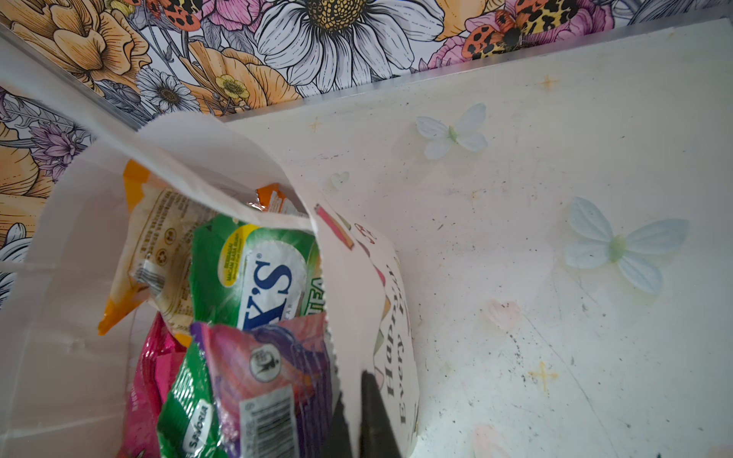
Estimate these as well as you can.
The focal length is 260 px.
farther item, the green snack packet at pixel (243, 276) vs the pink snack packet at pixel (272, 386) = green snack packet
